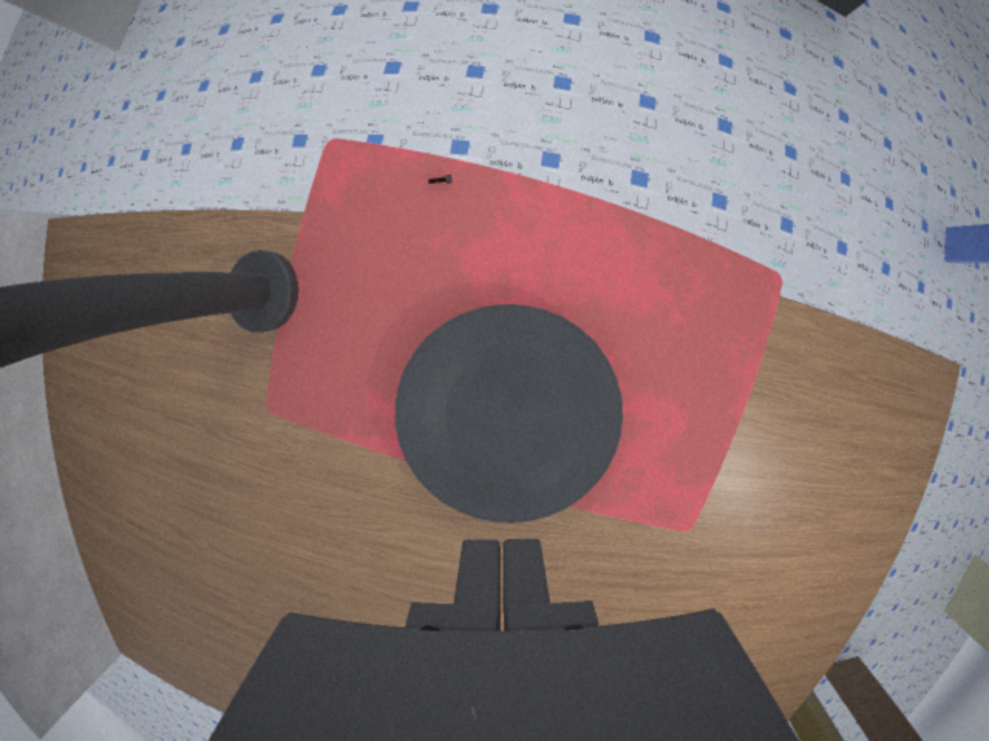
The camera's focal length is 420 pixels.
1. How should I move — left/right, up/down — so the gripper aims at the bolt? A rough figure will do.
left 6 centimeters; up 21 centimeters
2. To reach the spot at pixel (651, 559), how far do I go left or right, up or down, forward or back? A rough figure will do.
right 18 centimeters; down 21 centimeters; forward 28 centimeters
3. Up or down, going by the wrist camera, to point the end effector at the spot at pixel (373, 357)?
up
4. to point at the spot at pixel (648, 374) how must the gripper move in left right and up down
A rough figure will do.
right 15 centimeters; up 1 centimeter
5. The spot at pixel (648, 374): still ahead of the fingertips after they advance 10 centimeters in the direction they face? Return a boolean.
true
